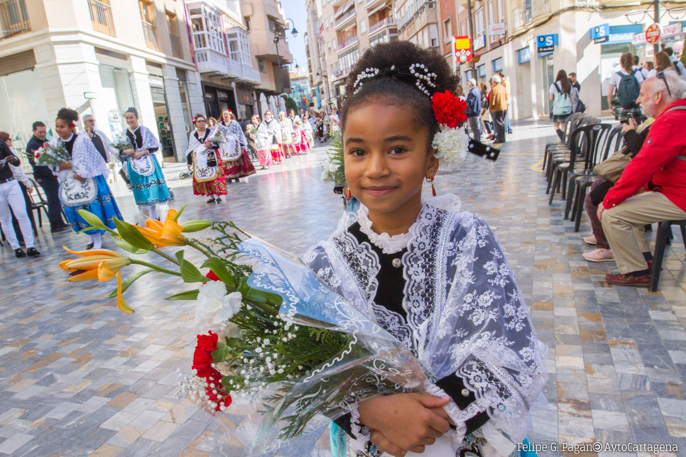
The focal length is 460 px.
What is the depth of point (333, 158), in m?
3.199
